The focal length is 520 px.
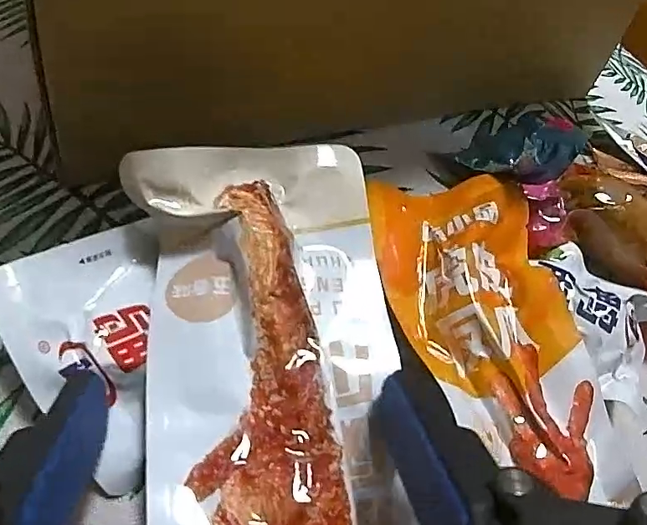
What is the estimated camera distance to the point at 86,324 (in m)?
0.118

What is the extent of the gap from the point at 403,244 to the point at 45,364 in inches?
4.35

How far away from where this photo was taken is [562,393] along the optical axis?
14.4 cm

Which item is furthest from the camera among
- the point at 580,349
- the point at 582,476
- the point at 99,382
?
the point at 580,349

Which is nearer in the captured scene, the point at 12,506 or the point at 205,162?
the point at 12,506

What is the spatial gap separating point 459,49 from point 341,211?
9.5 cm

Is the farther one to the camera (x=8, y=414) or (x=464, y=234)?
(x=464, y=234)

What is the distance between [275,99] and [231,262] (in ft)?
0.228

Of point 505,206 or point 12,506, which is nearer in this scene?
point 12,506

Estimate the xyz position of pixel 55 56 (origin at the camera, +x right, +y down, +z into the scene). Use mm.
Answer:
(-70, -56, 116)

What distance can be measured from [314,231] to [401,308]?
0.112 feet

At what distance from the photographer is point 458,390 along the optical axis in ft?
0.448

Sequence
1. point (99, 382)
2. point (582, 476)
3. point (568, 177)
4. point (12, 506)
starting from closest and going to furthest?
1. point (12, 506)
2. point (99, 382)
3. point (582, 476)
4. point (568, 177)

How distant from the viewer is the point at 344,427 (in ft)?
0.392

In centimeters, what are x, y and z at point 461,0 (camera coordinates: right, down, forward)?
(5.4, -9.6, 16.9)

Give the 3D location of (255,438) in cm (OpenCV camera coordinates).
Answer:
(-1.5, 4.0, 11.2)

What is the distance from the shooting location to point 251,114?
17.4 cm

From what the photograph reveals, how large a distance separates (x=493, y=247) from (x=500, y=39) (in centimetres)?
9.8

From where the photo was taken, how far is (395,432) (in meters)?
0.107

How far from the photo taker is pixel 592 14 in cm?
21.4

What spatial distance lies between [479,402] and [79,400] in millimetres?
105

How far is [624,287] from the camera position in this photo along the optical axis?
17.3cm

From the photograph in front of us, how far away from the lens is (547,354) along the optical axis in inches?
5.87
